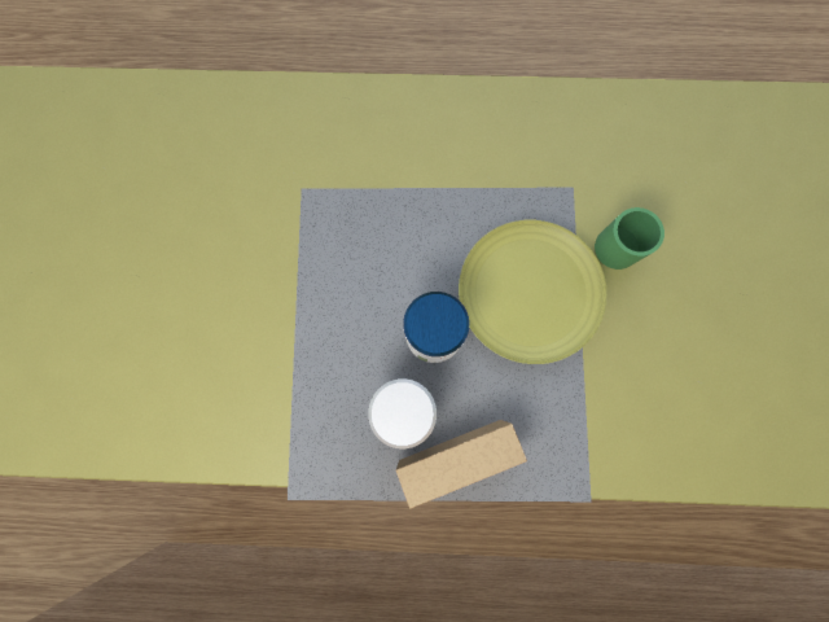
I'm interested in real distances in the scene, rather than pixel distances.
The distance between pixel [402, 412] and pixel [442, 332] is 3.8 inches.
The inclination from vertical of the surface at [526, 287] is 90°.
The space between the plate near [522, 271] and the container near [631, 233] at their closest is 0.3 inches.
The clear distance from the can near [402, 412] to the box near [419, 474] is 0.7 inches.
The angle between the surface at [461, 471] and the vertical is 90°.
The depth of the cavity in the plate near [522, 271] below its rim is 0.5 inches.
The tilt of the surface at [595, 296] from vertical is 66°.
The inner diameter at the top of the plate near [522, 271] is 7.6 inches.
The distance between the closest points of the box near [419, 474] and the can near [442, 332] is 3.8 inches.
